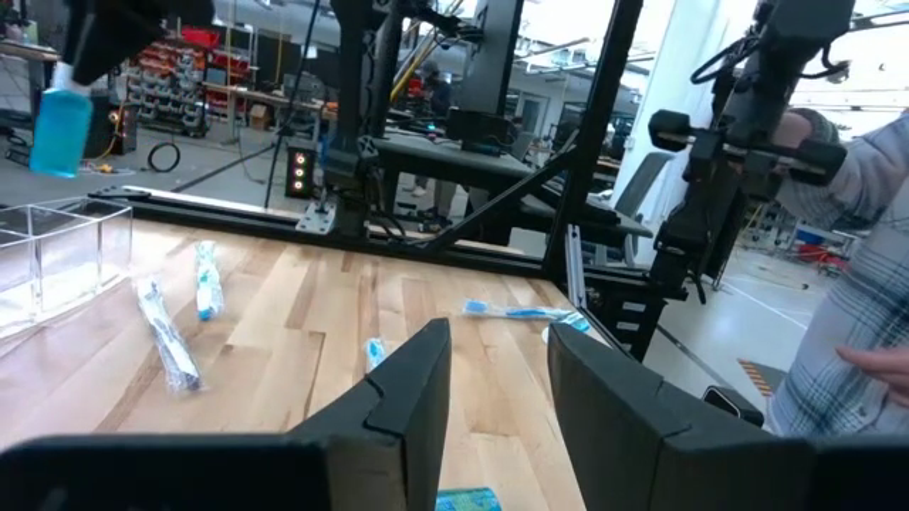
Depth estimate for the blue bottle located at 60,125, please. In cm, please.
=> ~36.0 centimeters.
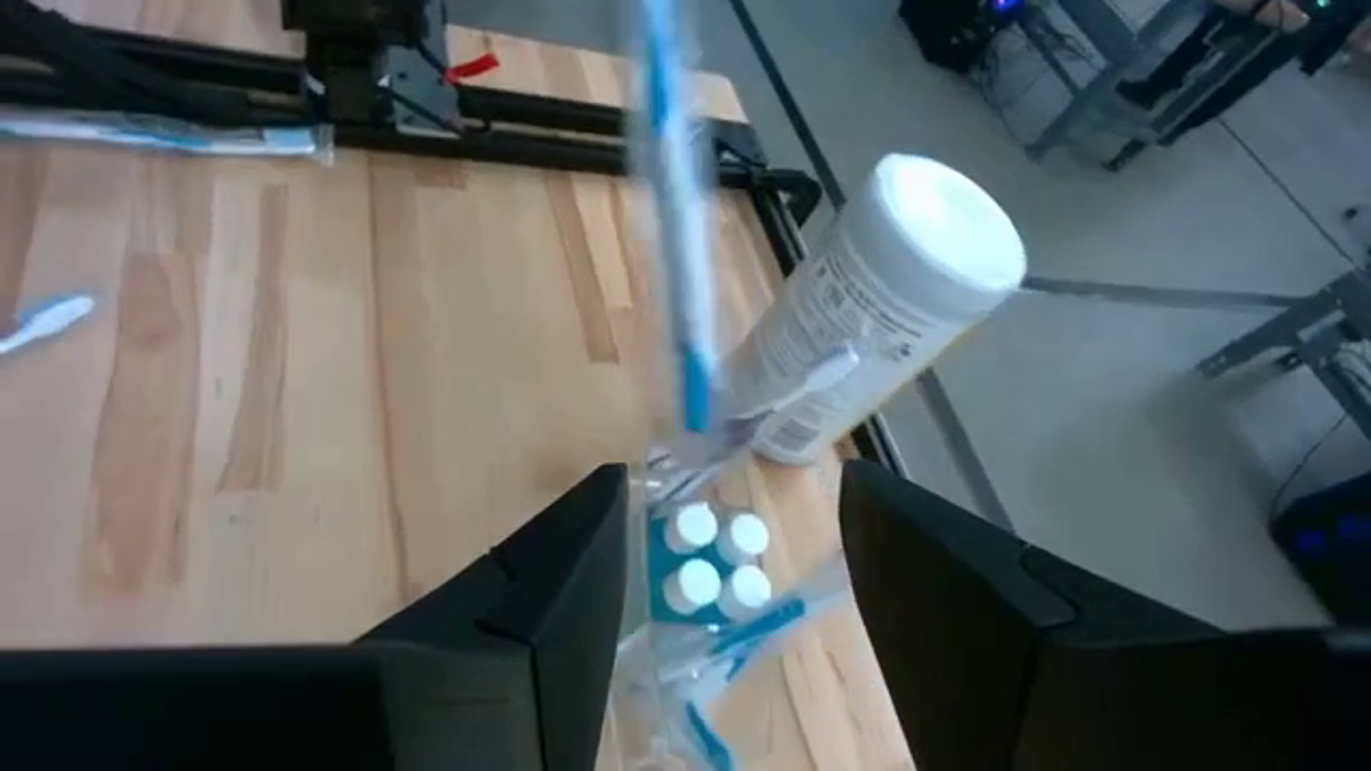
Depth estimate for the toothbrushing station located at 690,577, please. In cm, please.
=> ~34.3 centimeters.
